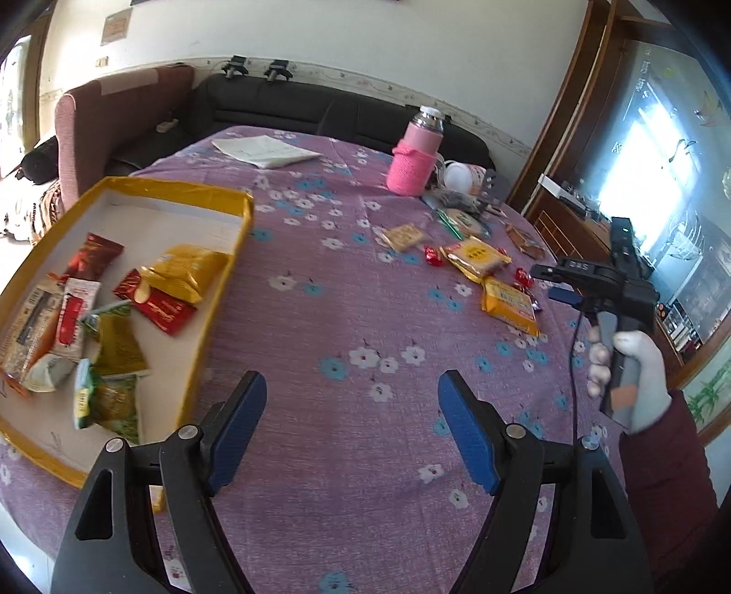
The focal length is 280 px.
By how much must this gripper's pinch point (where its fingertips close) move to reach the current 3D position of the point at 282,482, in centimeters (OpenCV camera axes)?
(-4.4, 8.2, 1.9)

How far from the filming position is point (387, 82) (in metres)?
1.307

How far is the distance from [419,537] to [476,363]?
7.34 inches

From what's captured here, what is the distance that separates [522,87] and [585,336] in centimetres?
182.7

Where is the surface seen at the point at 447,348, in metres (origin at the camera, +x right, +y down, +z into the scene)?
(0.100, 0.050, 0.278)

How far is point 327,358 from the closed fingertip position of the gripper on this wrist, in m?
0.103

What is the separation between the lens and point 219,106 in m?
1.159

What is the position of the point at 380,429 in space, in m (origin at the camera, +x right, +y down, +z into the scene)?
(0.022, 0.099, 0.198)

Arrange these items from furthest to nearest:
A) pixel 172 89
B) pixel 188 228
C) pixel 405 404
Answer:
pixel 172 89 > pixel 188 228 > pixel 405 404

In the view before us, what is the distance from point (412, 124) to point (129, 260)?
1.609 ft

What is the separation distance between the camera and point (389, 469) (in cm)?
17.4

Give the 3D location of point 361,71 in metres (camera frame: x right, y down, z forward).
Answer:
(0.059, -1.352, 1.271)

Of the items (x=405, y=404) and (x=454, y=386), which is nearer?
(x=454, y=386)

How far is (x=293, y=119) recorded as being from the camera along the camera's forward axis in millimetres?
1259

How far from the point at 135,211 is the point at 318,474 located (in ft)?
1.163

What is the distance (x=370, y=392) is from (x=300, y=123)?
4.876 feet

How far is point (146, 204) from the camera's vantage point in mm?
274

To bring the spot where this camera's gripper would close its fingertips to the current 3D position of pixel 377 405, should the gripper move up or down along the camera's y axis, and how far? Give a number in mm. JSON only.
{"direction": "down", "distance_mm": 49}

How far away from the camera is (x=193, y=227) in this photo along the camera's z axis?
284 mm

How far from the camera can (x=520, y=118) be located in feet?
4.453

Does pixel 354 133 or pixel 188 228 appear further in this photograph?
pixel 354 133

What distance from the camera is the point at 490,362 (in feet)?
0.922

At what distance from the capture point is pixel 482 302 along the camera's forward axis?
13.76 inches

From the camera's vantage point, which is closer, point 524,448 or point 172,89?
point 524,448

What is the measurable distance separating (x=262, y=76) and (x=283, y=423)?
1.815 metres

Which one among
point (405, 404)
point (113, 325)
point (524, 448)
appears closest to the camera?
point (524, 448)

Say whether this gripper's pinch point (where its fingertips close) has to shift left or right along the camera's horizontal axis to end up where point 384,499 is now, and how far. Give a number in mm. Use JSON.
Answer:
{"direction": "right", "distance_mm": 23}
